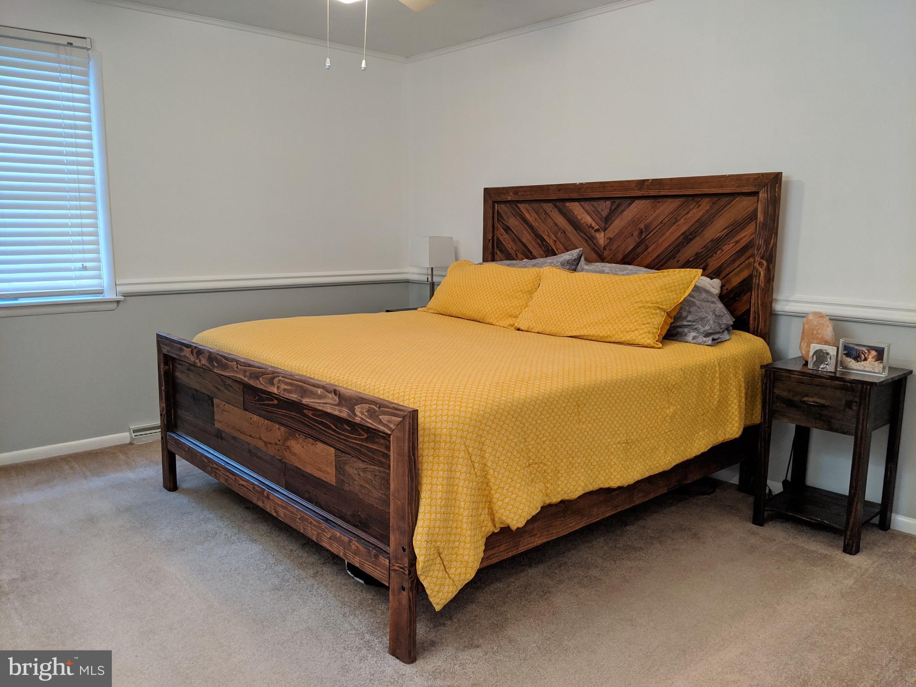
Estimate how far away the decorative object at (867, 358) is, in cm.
291.9
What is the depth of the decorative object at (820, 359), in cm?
296.4
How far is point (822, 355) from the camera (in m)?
2.952
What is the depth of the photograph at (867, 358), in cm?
291.9
